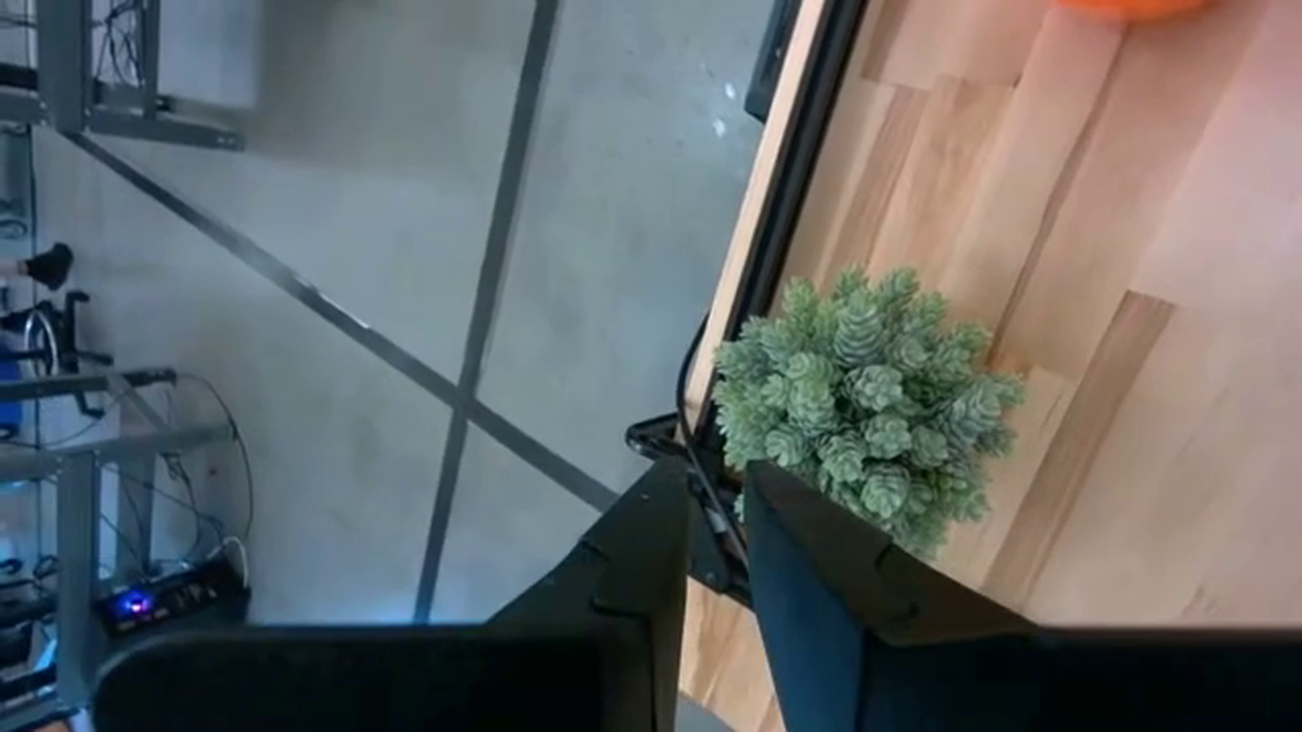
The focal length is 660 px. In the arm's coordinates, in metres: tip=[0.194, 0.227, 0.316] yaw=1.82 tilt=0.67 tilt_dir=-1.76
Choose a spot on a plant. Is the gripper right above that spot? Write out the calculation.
Plant: pixel (857, 397)
Going straight down, the gripper lands at: (983, 377)
Offset right in the picture ≈ -0.043 m
Offset up in the picture ≈ -0.008 m
Picture right, in the arm's axes = (cos(yaw), sin(yaw)) = (cos(1.82), sin(1.82)) = (-0.247, 0.969)
Picture up, in the arm's axes = (-sin(yaw), cos(yaw)) = (-0.969, -0.247)
Move = offset right * picture right + offset up * picture up = -0.043 * (-0.247, 0.969) + (-0.008) * (-0.969, -0.247) = (0.018, -0.040) m
New position = tip + move = (0.194, 0.227) + (0.018, -0.040) = (0.212, 0.187) m
Length of the move = sqrt(0.018^2 + (-0.040)^2) = 0.044 m
Lined up (within 0.02 m)? 0.044 >= 0.02, so no
